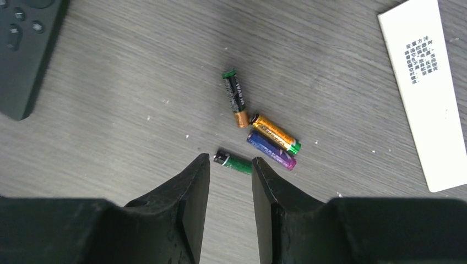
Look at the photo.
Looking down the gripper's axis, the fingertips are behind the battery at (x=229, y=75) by 2.0in.
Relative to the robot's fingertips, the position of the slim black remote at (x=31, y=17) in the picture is higher.
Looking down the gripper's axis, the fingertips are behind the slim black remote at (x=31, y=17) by 2.9in.
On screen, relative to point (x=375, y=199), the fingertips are higher.
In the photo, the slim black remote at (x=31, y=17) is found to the left of the gripper.
